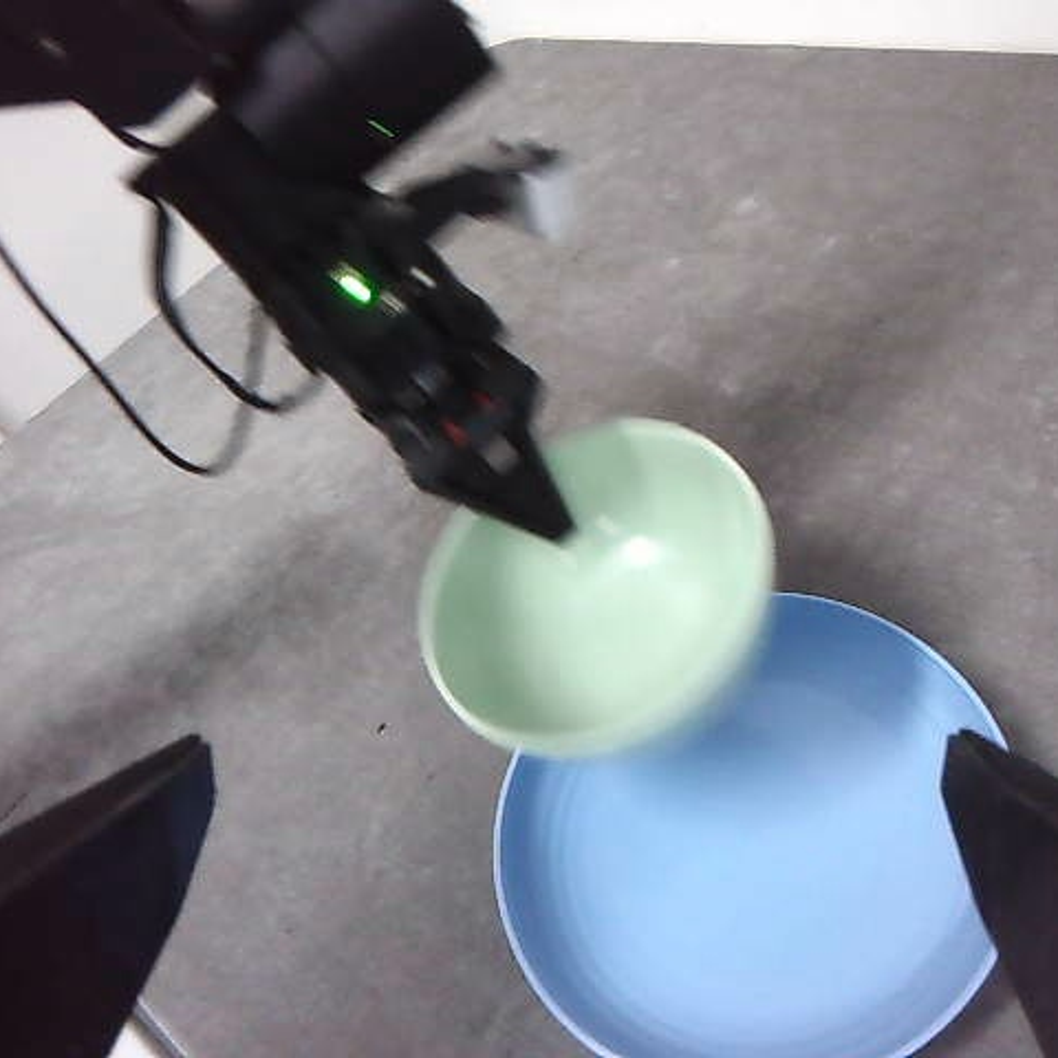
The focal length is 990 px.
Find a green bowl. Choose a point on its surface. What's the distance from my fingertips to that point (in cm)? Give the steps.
Where the fingertips would meet: pixel (585, 764), depth ≈ 12.3 cm
Green bowl: pixel (587, 644), depth ≈ 40.1 cm
Ahead = object depth - fingertip depth = 40.1 - 12.3 = 27.8 cm
Right of the fingertips ≈ 0.3 cm
Down from the fingertips ≈ 1.9 cm
Straight-line distance = √(ahead² + right² + down²) = √(27.8² + 0.3² + 1.9²) = 27.9 cm
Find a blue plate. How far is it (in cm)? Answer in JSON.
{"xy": [743, 891], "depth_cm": 37.6}
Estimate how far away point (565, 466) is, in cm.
39.5
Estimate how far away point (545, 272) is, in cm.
70.0
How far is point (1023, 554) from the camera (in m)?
0.438
